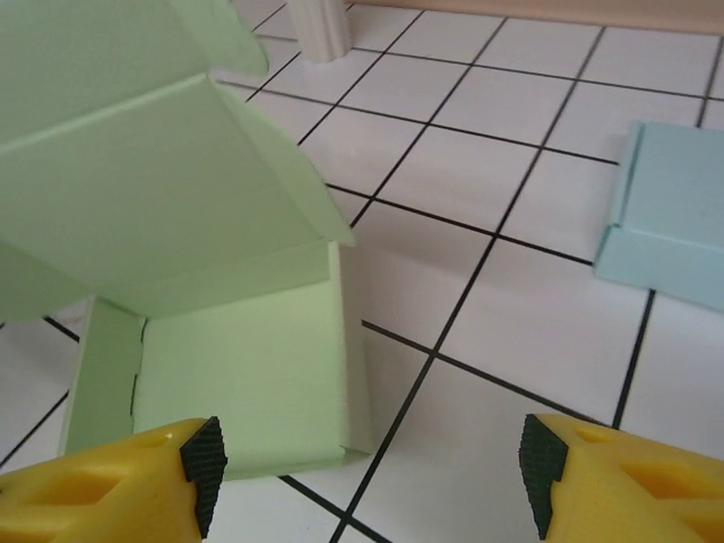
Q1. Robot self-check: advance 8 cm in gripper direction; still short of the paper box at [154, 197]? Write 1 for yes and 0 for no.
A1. 1

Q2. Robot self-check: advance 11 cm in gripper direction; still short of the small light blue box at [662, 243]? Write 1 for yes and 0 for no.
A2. 1

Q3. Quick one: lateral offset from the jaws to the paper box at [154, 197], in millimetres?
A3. 92 mm to the left

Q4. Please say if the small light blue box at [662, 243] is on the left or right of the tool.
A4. right

